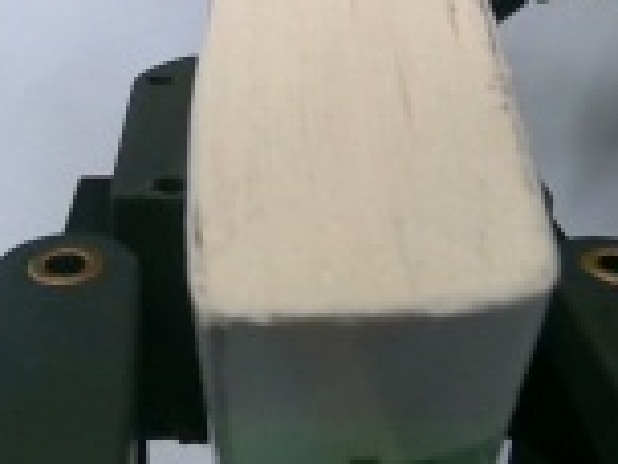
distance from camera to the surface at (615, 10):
0.498 metres
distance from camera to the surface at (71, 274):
0.078 metres
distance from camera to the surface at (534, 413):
0.080 metres
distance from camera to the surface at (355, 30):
0.068 metres
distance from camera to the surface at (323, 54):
0.066 metres
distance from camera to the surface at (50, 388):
0.062 metres
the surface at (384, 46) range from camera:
0.067 metres
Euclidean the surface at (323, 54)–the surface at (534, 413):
0.037 metres
